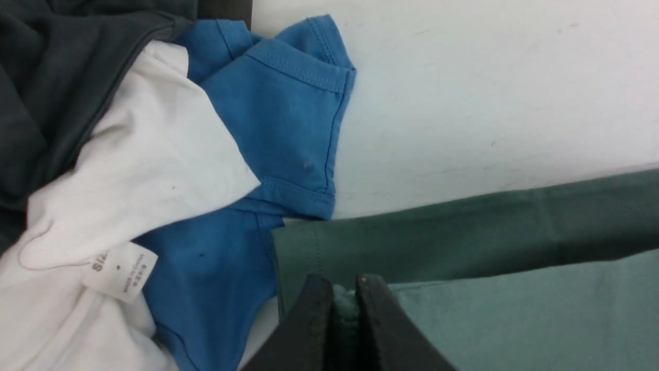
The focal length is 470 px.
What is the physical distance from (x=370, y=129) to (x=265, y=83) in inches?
2.36

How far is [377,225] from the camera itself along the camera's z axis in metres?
0.240

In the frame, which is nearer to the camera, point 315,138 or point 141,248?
point 141,248

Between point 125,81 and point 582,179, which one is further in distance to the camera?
point 582,179

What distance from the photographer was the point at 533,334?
203 mm

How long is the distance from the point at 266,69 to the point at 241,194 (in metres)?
0.063

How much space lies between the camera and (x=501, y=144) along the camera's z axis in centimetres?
24.4

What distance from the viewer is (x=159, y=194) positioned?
201 millimetres

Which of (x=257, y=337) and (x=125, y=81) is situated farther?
(x=257, y=337)

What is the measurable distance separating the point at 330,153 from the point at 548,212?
0.366 ft

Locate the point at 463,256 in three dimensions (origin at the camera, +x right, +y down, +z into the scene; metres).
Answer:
(0.066, 0.035, 0.235)

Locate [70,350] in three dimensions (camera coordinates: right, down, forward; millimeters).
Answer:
(-106, 68, 196)

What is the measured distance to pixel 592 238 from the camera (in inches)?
9.17

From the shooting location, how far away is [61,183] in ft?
0.597

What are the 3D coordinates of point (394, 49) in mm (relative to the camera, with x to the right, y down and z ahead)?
(35, -74, 258)

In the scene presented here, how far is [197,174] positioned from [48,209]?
58 mm

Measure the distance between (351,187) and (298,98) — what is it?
0.176ft

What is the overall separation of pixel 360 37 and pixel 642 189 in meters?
0.162

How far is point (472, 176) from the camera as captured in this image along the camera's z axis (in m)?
0.243

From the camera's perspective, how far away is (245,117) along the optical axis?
0.772 ft

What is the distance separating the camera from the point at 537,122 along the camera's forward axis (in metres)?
0.244
